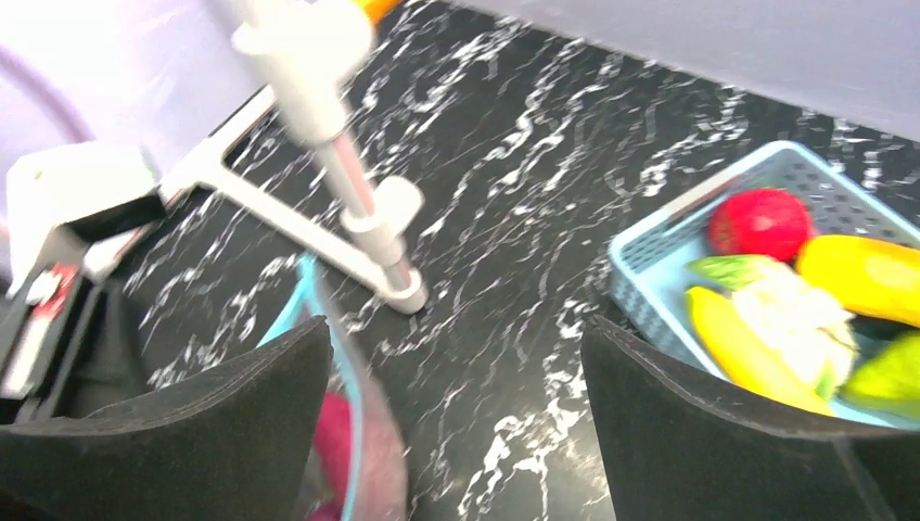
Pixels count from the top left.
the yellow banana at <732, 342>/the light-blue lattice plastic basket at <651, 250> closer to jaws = The yellow banana.
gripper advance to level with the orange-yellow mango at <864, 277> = 13.6 cm.
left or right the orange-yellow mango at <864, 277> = Right.
